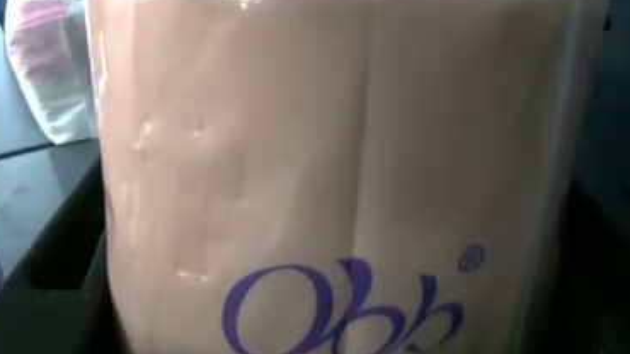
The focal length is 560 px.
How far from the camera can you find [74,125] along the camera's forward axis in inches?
16.46

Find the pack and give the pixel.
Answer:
(346,181)

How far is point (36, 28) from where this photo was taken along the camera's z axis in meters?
0.36

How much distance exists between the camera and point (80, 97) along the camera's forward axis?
406mm

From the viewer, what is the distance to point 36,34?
0.36 m

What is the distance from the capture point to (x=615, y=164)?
0.24 meters

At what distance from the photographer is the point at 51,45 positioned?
0.37 metres

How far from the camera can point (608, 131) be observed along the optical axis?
0.777ft

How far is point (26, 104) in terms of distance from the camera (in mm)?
481
